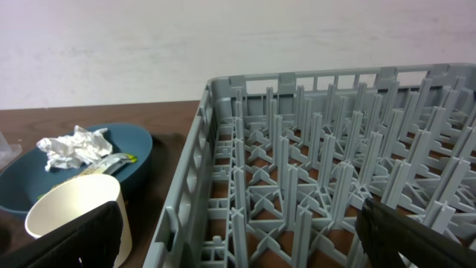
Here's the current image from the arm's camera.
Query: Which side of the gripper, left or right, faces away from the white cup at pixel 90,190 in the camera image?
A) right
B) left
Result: A
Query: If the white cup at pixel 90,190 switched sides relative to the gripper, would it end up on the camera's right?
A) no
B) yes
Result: B
